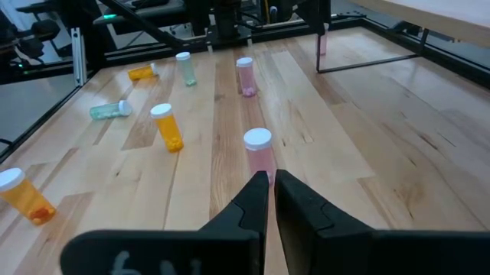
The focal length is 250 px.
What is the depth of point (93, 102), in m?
0.497
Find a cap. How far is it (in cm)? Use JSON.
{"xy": [161, 111], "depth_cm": 30.0}
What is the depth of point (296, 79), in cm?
45.8
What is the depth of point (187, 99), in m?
0.455
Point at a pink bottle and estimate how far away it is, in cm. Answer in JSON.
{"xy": [257, 137], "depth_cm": 23.2}
